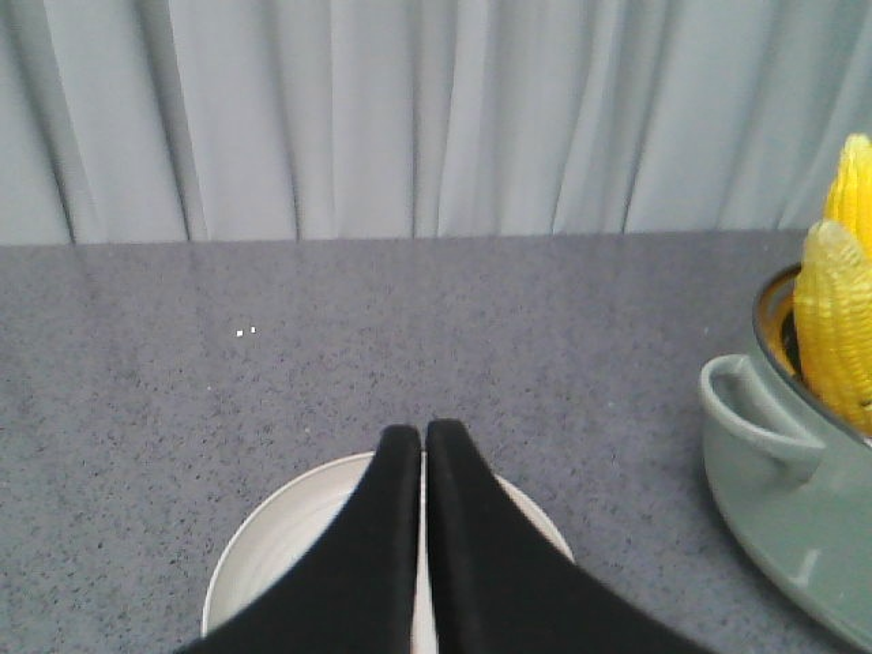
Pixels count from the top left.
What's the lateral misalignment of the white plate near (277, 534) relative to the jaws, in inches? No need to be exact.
3 in to the left.

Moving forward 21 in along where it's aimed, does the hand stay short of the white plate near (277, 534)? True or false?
False.

